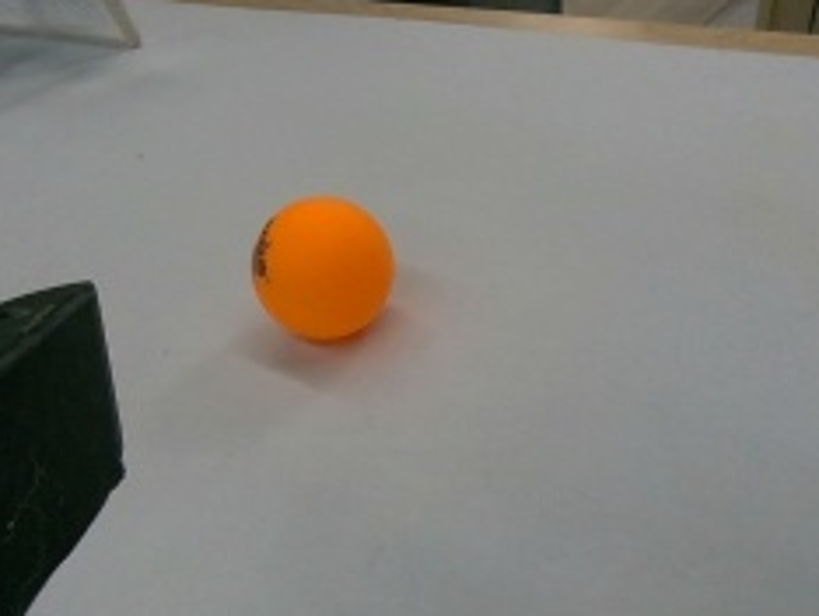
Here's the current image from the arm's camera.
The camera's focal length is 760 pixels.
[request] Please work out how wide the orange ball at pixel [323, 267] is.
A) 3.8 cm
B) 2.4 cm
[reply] A
